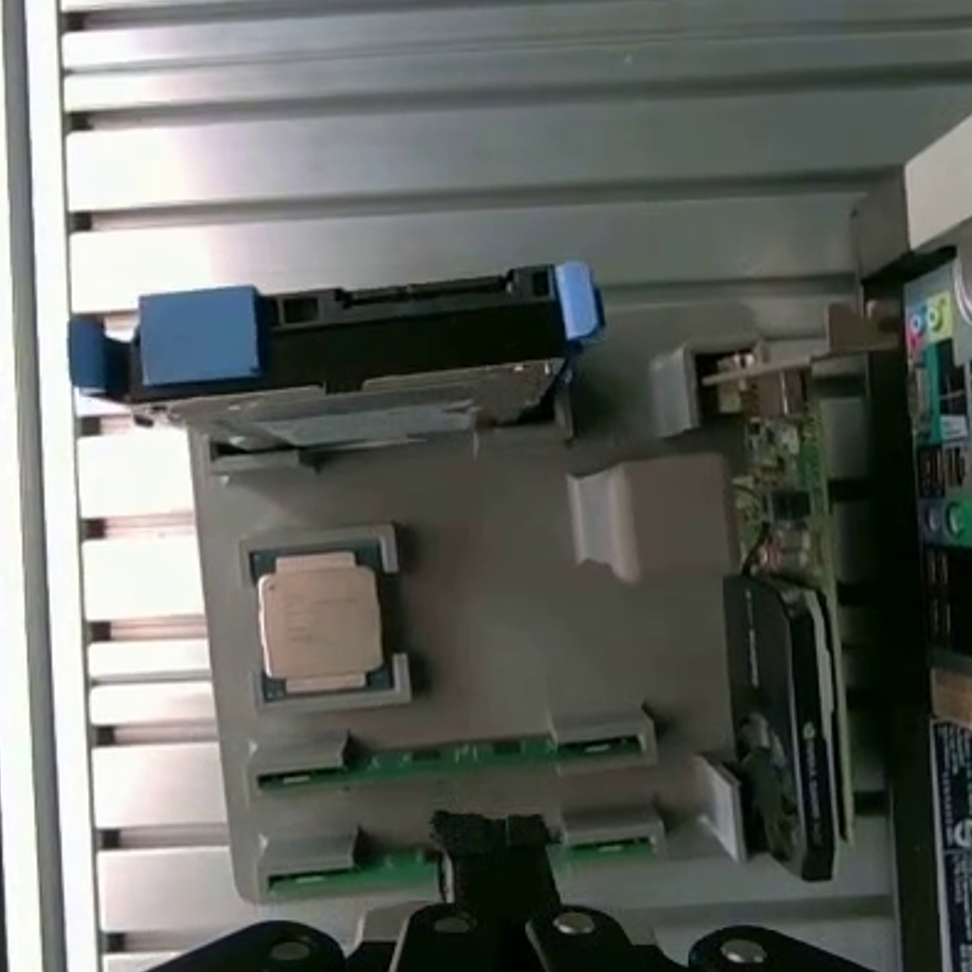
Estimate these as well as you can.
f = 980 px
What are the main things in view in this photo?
Processor chip, RAM sticks, graphics card, drive in a blue-and-black caddy, grey tray, gripper, part of a computer
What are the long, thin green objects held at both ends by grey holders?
Memory modules (RAM sticks)
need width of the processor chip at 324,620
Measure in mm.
45 millimeters
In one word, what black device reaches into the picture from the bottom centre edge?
Gripper
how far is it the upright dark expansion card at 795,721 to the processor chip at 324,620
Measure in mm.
162 millimeters
